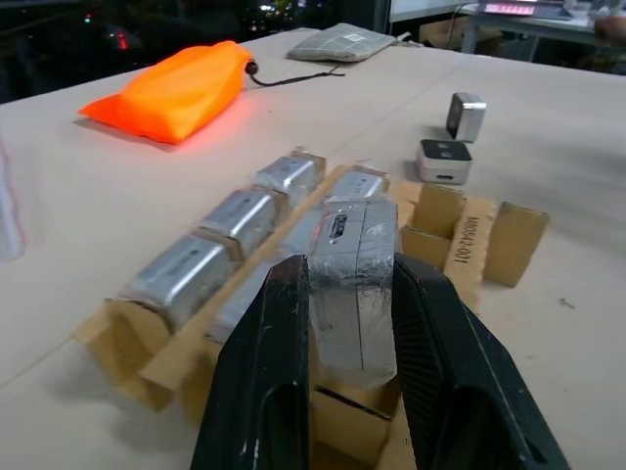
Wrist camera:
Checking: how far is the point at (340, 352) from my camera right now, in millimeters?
109 millimeters

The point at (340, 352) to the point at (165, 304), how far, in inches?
3 inches

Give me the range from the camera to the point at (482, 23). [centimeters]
118 centimeters

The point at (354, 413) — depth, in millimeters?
118 millimeters

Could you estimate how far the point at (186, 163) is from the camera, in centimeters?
33 centimeters

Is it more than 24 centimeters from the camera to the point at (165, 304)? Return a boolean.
False

